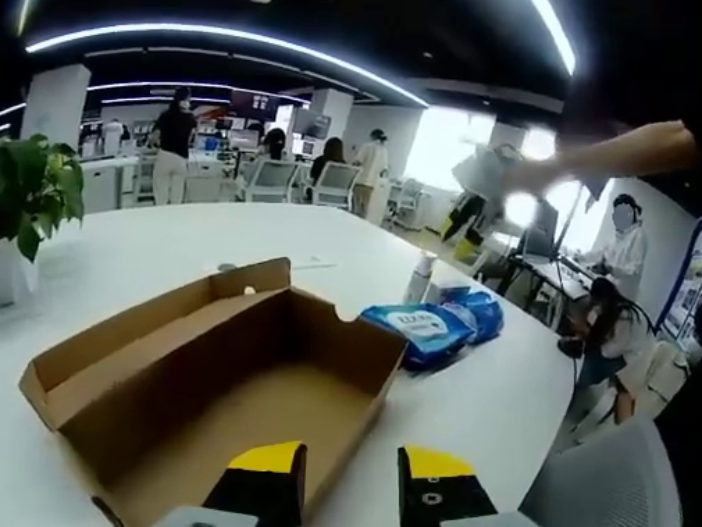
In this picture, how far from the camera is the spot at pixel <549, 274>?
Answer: 87 cm
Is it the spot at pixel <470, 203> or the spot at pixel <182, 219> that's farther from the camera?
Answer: the spot at pixel <182, 219>
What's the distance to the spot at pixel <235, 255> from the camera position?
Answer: 61 cm
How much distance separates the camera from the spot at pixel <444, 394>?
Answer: 35 cm
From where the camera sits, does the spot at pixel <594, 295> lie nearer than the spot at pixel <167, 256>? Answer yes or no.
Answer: no
